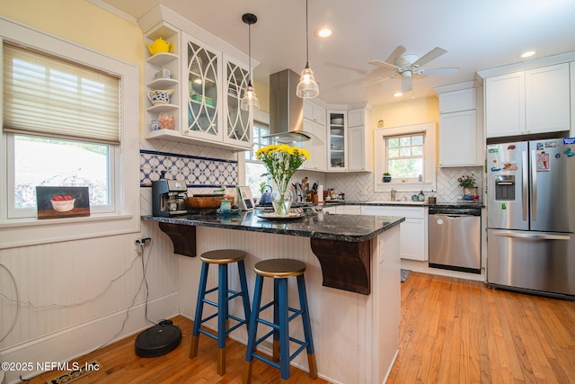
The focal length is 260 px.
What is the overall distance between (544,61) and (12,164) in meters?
4.99

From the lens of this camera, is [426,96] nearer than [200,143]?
No

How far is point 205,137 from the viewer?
235 centimetres

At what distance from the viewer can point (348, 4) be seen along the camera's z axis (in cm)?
204

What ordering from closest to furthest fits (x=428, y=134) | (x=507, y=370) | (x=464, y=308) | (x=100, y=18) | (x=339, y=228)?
1. (x=339, y=228)
2. (x=507, y=370)
3. (x=100, y=18)
4. (x=464, y=308)
5. (x=428, y=134)

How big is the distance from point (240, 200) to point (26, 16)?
6.23 ft

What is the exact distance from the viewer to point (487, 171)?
3.12 meters

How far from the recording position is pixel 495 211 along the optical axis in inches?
120

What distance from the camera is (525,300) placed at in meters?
2.73

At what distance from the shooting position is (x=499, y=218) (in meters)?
3.04

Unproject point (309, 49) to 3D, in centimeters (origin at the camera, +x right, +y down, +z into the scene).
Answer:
(23, -147, 270)

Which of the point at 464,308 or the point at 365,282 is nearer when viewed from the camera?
the point at 365,282

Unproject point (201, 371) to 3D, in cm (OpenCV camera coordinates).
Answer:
(-55, 115, 167)

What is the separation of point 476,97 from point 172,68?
3828 millimetres

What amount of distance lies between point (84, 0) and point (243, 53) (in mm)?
1323

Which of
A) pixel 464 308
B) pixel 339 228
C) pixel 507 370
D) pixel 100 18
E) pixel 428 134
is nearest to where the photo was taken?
pixel 339 228

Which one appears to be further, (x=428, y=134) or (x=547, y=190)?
(x=428, y=134)

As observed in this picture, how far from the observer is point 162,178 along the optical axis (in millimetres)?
2201

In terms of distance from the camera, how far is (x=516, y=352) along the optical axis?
1.85 meters

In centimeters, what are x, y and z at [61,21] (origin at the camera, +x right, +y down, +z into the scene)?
(-157, -119, 181)

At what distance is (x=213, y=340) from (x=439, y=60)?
3636 mm

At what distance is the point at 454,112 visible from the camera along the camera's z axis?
3715mm

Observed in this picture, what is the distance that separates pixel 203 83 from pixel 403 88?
228 cm
